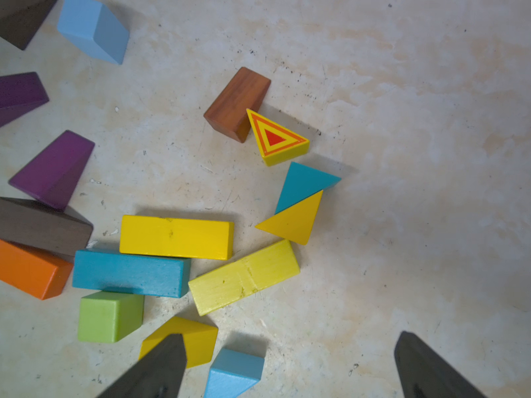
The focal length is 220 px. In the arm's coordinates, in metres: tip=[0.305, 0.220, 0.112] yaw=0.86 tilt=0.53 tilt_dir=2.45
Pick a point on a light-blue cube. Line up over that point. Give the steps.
Light-blue cube: at (89, 25)
Going straight down, the gripper lands at: (295, 281)
Error right in the picture ≈ -0.161 m
Error up in the picture ≈ 0.189 m
Picture right, in the arm's axes = (cos(yaw), sin(yaw)) = (cos(0.86), sin(0.86)) = (0.652, 0.758)
Picture up, in the arm's axes = (-sin(yaw), cos(yaw)) = (-0.758, 0.652)
Move = error right × picture right + error up × picture up = -0.161 × (0.652, 0.758) + 0.189 × (-0.758, 0.652) = (-0.248, 0.001) m
Goal = tip + move = (0.305, 0.220) + (-0.248, 0.001) = (0.057, 0.221) m
Distance to move = √((-0.248)² + 0.001²) = 0.248 m
Lined up before the move (within 0.02 m)? 0.248 ≥ 0.02, so no
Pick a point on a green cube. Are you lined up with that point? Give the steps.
Green cube: at (112, 312)
Going straight down, the gripper lands at: (295, 281)
Error right in the picture ≈ -0.137 m
Error up in the picture ≈ -0.017 m
Picture right, in the arm's axes = (cos(yaw), sin(yaw)) = (cos(0.86), sin(0.86)) = (0.652, 0.758)
Picture up, in the arm's axes = (-sin(yaw), cos(yaw)) = (-0.758, 0.652)
Move = error right × picture right + error up × picture up = -0.137 × (0.652, 0.758) + (-0.017) × (-0.758, 0.652) = (-0.076, -0.115) m
Goal = tip + move = (0.305, 0.220) + (-0.076, -0.115) = (0.229, 0.105) m
Distance to move = √((-0.076)² + (-0.115)²) = 0.138 m
Lined up (within 0.02 m)? 0.138 ≥ 0.02, so no
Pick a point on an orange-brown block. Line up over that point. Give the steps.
Orange-brown block: at (242, 96)
Going straight down, the gripper lands at: (295, 281)
Error right in the picture ≈ -0.046 m
Error up in the picture ≈ 0.147 m
Picture right, in the arm's axes = (cos(yaw), sin(yaw)) = (cos(0.86), sin(0.86)) = (0.652, 0.758)
Picture up, in the arm's axes = (-sin(yaw), cos(yaw)) = (-0.758, 0.652)
Move = error right × picture right + error up × picture up = -0.046 × (0.652, 0.758) + 0.147 × (-0.758, 0.652) = (-0.141, 0.061) m
Goal = tip + move = (0.305, 0.220) + (-0.141, 0.061) = (0.164, 0.281) m
Distance to move = √((-0.141)² + 0.061²) = 0.154 m
Lined up before the move (within 0.02 m)? 0.154 ≥ 0.02, so no
